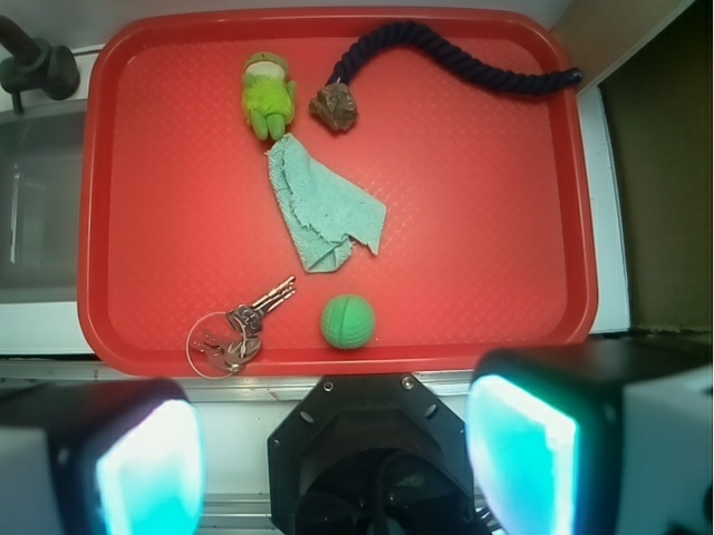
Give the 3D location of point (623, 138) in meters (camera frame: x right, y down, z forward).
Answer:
(0.249, -0.118, 0.302)

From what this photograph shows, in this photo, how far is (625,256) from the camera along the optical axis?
0.996 feet

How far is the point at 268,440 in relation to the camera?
10.42 inches

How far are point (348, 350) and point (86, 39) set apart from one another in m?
0.359

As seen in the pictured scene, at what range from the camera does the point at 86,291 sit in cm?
27.2

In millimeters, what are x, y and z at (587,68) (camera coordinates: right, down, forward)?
(203, -167, 280)

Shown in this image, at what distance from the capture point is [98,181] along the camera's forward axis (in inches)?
11.09

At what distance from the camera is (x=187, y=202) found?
0.290m

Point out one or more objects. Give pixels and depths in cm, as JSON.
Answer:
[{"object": "cloth", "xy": [325, 213], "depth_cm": 27.7}]

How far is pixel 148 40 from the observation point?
0.299 m

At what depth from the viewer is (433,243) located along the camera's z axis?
29.3cm

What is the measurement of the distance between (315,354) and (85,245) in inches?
7.72

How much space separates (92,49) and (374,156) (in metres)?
0.278

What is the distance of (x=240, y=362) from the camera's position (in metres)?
0.272

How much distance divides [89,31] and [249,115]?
0.184 metres
